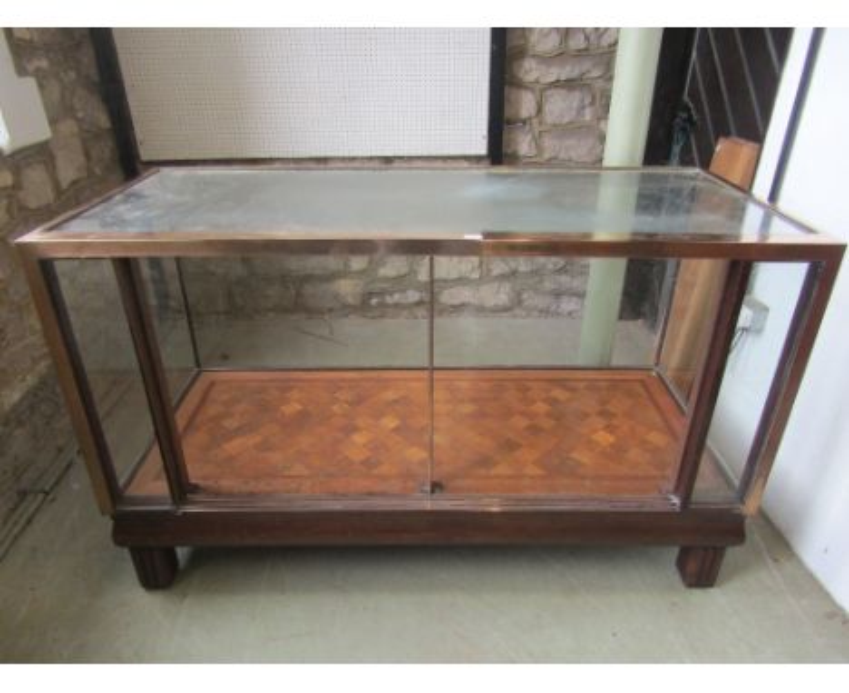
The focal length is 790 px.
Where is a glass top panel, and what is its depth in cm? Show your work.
Position in the image: (436, 205)
Endpoints: (66, 222), (800, 227)
Size in pixels = √((800 − 66)² + (227 − 222)²) = 734 px
Real size ≈ 138.8 cm
Depth = focal length × real size ÷ size in pixels = 790 × 138.8 ÷ 734 = 149.4 cm
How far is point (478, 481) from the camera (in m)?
1.608
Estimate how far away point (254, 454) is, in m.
1.686
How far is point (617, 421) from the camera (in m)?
1.782
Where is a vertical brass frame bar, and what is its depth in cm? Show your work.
Position in the image: (73, 380)
Endpoints: (28, 253), (113, 512)
Size in pixels = √((113 − 28)² + (512 − 253)²) = 273 px
Real size ≈ 48.3 cm
Depth = focal length × real size ÷ size in pixels = 790 × 48.3 ÷ 273 = 139.8 cm
